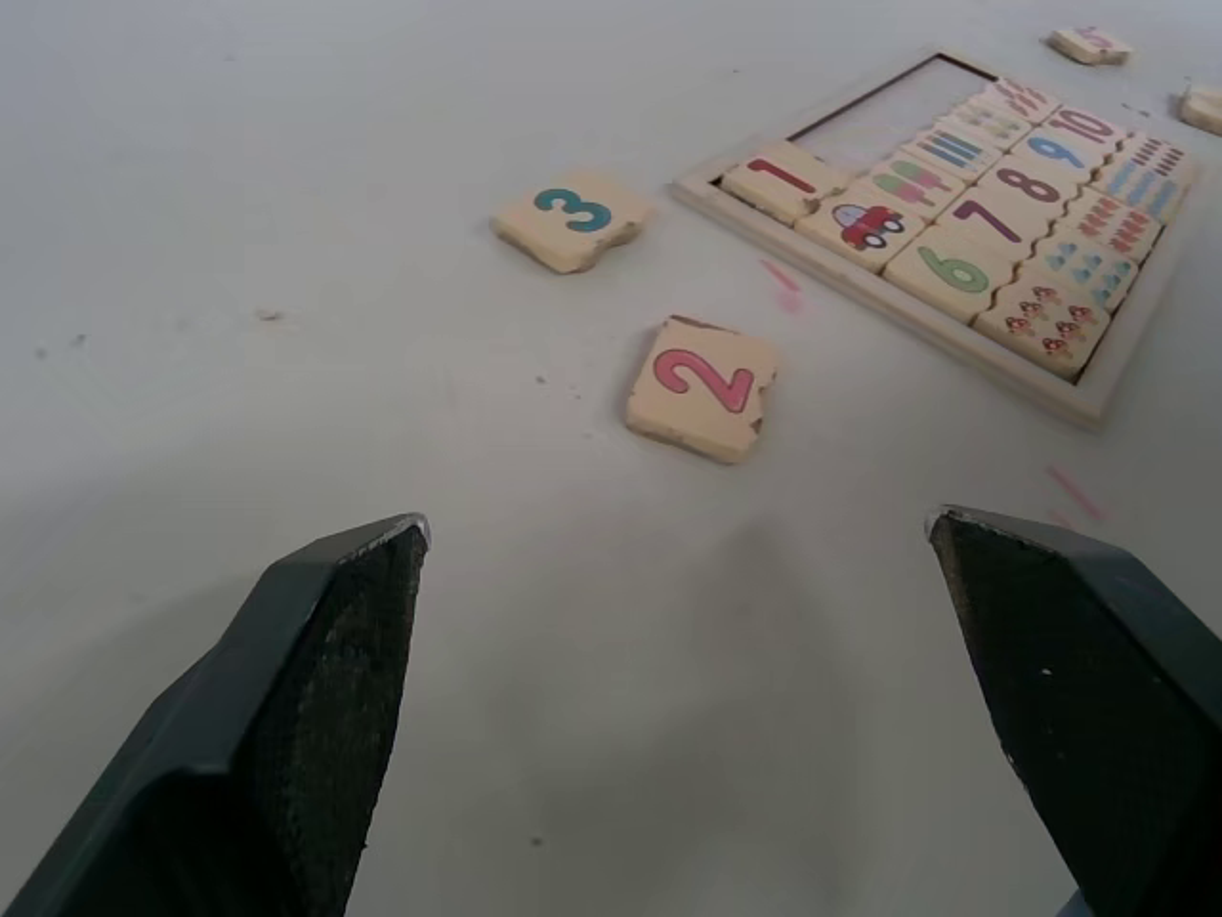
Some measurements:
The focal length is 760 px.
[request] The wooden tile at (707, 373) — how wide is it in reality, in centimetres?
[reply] About 2.6 centimetres across.
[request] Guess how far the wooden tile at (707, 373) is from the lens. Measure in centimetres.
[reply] It's 16.2 centimetres away.
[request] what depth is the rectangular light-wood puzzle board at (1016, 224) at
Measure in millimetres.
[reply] 227 millimetres.
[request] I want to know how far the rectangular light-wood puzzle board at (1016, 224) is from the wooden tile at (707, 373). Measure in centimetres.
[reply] Around 13.3 centimetres, point to point.
